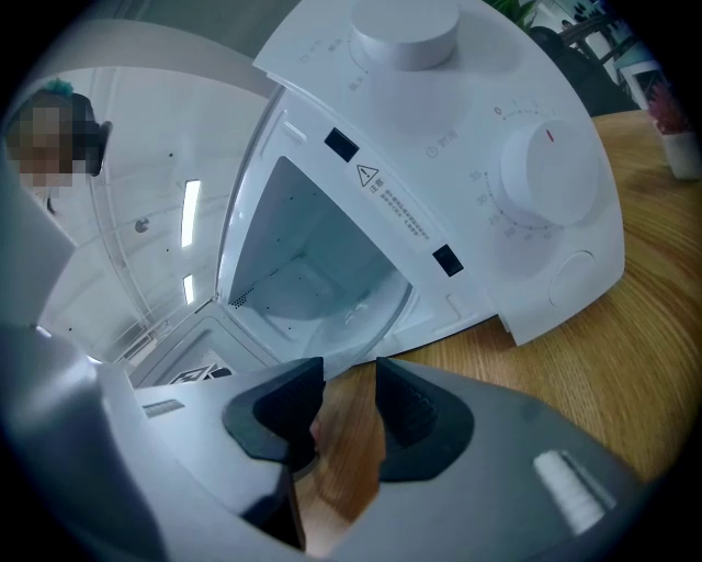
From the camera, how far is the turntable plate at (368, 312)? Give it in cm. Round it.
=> 25
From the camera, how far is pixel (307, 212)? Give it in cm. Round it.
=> 31
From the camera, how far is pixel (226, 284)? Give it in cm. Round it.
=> 22
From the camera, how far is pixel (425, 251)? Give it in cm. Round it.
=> 10
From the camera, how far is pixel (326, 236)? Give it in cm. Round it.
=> 41
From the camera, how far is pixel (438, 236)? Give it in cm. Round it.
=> 10
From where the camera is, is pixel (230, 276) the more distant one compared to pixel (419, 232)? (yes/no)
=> yes
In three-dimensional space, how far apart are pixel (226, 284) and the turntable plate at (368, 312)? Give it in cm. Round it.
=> 23
